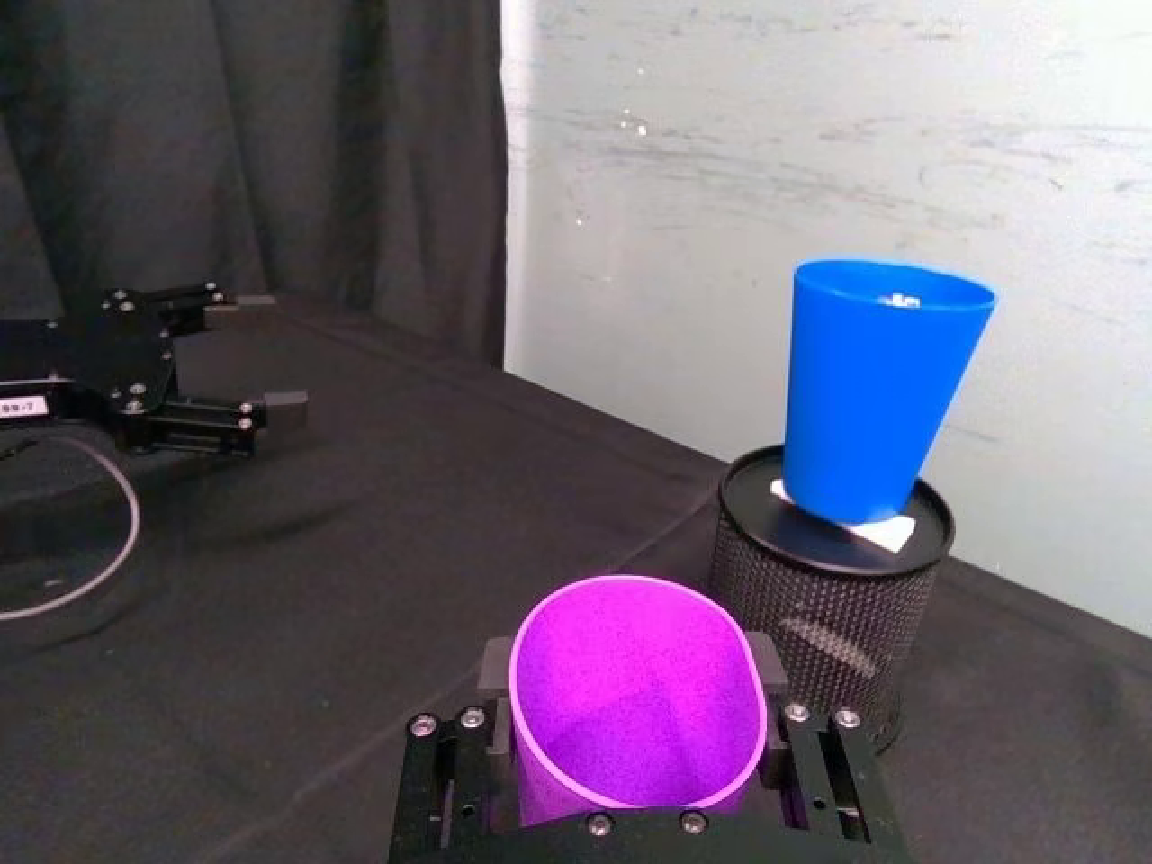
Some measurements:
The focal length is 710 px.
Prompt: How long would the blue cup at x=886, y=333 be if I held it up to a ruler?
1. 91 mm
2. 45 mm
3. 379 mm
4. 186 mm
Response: 1

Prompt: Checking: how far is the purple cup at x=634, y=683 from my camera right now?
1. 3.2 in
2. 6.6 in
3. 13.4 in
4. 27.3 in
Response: 2

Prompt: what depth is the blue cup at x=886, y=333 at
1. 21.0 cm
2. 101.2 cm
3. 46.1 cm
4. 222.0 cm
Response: 1

